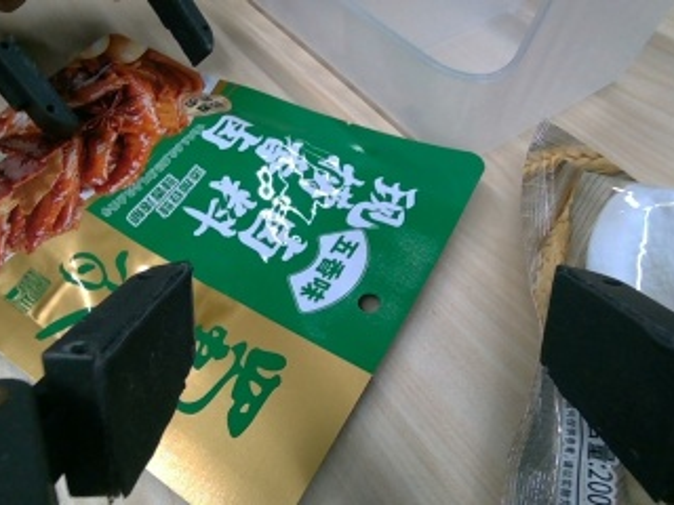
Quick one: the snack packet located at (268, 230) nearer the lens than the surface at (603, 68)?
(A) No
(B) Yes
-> B
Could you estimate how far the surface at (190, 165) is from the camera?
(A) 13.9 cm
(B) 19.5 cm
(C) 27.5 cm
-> B
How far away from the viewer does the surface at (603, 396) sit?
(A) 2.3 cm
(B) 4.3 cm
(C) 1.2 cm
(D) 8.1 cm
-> D
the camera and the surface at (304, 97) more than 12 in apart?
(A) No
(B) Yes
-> A
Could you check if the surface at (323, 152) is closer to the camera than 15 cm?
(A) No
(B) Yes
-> A
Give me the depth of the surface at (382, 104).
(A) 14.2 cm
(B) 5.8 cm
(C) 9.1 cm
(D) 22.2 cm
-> D
